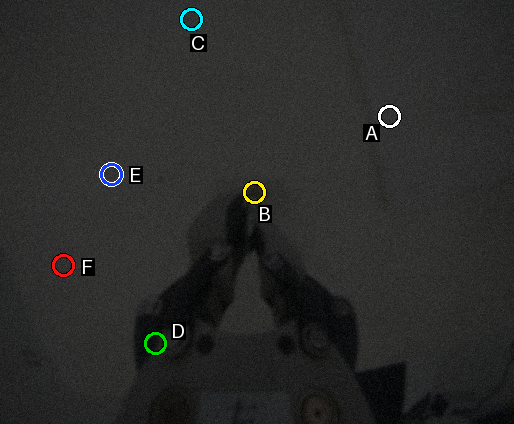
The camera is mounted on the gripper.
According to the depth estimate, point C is 14.6 cm from the camera.
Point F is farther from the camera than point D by 13.2 cm.
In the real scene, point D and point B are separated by 10.0 cm, point to point.
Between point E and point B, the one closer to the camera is point B.
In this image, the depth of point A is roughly 15.4 cm.
